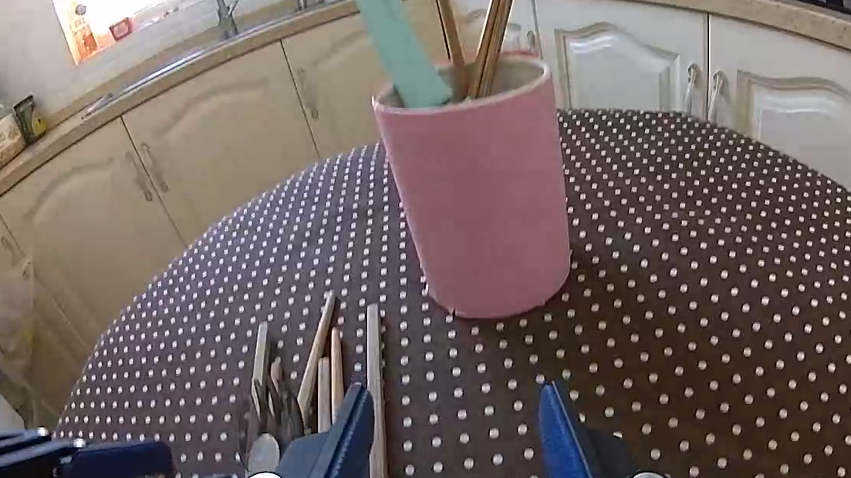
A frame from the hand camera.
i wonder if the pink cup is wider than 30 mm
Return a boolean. True
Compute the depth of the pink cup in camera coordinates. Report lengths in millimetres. Somewhere near 184 mm.
